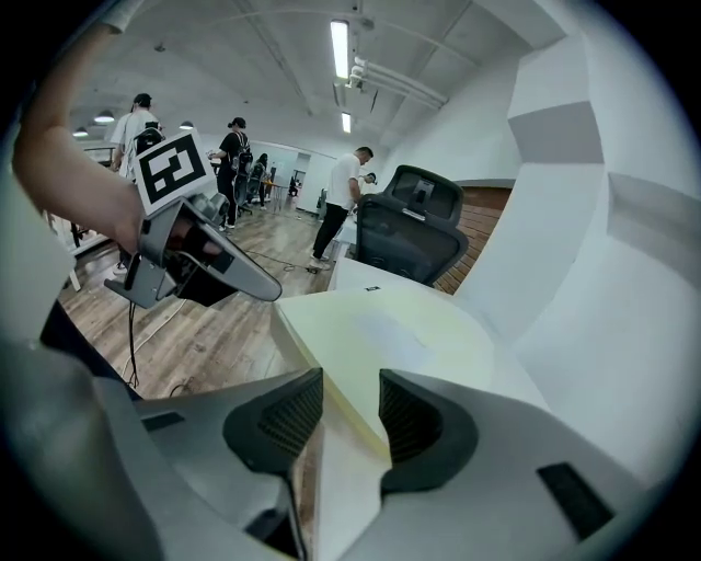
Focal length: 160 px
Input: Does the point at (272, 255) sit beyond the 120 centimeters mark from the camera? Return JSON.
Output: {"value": true}
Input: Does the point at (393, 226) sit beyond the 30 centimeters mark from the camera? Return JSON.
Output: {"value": true}
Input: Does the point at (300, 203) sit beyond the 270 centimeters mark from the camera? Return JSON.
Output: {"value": true}
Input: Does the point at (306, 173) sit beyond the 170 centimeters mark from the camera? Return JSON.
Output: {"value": true}
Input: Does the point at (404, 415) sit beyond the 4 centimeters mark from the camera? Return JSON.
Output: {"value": true}
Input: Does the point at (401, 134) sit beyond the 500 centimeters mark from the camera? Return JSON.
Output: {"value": false}
